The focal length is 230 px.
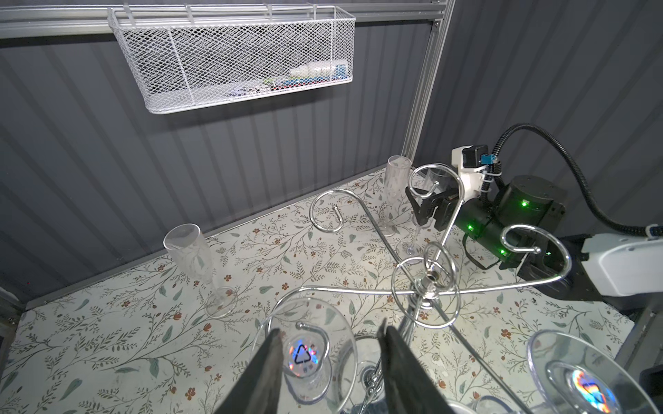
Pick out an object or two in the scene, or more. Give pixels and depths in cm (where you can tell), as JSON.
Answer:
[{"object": "wine glass rack", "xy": [426, 283]}, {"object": "bench", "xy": [107, 341], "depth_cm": 45.8}]

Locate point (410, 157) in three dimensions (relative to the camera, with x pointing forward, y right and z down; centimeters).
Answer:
(97.2, 33.1, -19.5)

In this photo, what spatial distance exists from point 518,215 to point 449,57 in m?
0.598

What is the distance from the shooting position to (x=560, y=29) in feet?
1.628

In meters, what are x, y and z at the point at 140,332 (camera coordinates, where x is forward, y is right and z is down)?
(0.471, -0.390, 0.239)

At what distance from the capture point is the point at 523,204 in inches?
12.47

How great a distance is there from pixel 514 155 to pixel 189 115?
0.832m

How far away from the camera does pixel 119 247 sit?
57.7 cm

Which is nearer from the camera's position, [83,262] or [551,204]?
[551,204]

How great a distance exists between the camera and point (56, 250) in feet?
1.666

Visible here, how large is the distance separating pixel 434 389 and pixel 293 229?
625mm

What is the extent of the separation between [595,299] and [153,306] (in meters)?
0.763

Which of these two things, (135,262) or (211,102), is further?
(135,262)

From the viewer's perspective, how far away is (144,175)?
1.698 feet

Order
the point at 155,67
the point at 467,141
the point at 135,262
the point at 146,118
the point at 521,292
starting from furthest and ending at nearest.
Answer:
the point at 467,141, the point at 135,262, the point at 521,292, the point at 146,118, the point at 155,67

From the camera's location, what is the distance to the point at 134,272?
56.7 cm

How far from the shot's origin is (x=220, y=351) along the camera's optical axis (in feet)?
1.471

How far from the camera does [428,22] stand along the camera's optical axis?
2.248 ft
